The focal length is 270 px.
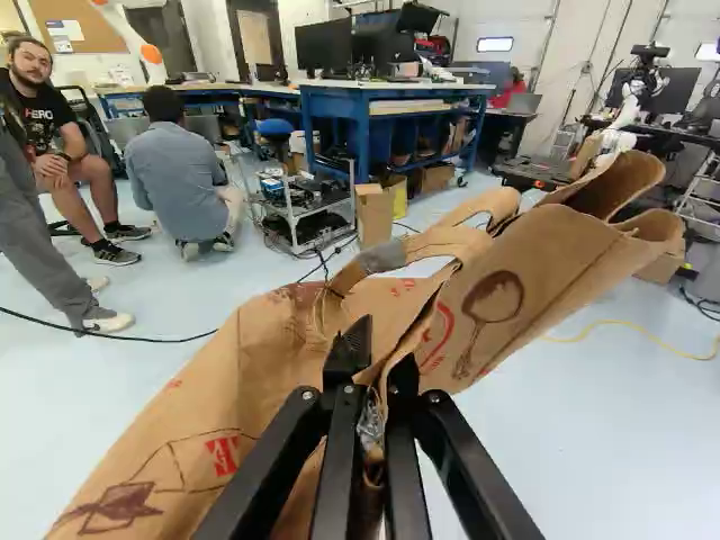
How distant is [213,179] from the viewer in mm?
1591

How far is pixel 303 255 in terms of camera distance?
1860mm

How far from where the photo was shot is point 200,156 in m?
1.404

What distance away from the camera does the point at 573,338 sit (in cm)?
134.5

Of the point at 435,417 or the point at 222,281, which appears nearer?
the point at 435,417

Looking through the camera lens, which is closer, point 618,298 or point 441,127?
point 618,298

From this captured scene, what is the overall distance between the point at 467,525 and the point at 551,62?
19.176 feet

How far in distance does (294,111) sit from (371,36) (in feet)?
3.811

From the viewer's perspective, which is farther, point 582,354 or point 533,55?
point 533,55

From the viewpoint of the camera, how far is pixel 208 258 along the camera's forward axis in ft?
5.875

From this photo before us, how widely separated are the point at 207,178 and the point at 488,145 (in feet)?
14.536

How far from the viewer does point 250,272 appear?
167.8 cm

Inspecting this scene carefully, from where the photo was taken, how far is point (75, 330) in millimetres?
1231

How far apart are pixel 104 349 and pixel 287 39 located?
250.40 inches

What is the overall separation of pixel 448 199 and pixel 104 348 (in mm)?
2911

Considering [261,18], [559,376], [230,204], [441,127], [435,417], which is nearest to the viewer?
[435,417]

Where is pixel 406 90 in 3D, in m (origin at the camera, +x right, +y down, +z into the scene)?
(0.221, -1.165, 1.628)

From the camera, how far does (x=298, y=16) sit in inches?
199.06

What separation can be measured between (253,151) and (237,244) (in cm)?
279.0

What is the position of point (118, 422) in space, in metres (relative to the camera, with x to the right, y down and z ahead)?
(-0.898, 0.504, 0.930)

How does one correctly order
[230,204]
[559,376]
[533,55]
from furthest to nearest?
[533,55]
[230,204]
[559,376]

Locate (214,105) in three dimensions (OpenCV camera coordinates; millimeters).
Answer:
(-1920, -2167, 3260)

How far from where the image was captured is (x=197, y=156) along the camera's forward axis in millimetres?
1390
